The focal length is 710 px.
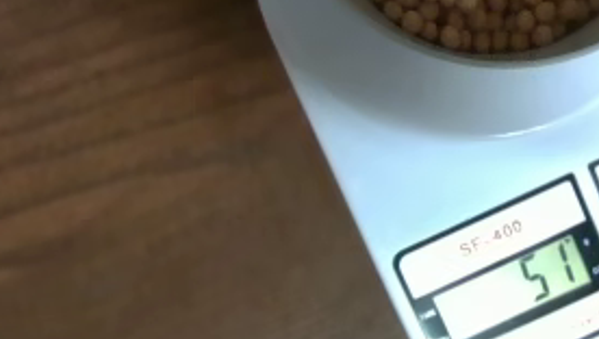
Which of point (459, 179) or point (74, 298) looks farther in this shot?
point (74, 298)

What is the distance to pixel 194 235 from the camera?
0.270 metres

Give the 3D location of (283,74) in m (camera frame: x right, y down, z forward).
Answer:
(-0.005, -0.035, 0.267)

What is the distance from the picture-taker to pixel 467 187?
0.232 metres

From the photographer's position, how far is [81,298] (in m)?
0.276

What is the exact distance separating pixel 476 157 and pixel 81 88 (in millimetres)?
150

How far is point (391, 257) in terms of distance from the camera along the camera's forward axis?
0.236 metres

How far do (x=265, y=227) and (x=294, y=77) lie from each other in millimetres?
59

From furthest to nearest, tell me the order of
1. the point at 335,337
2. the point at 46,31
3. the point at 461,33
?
the point at 46,31 → the point at 335,337 → the point at 461,33

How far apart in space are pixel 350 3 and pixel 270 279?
0.371 ft

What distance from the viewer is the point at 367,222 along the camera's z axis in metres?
0.237

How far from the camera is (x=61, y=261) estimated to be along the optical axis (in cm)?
27.8

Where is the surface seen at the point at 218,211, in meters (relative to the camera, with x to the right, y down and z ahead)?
(-0.029, 0.016, 0.269)

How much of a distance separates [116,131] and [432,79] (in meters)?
0.130

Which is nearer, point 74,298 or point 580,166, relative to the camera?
point 580,166

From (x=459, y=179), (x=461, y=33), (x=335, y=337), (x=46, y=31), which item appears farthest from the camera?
(x=46, y=31)

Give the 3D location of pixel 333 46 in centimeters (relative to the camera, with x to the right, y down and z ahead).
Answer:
(1.1, -3.6, 21.1)

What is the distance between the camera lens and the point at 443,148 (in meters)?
0.234

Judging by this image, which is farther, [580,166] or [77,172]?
[77,172]

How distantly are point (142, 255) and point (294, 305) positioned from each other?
0.060m

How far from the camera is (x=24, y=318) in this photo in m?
0.279

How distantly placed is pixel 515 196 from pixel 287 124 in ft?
0.289

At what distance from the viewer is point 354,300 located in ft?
0.850
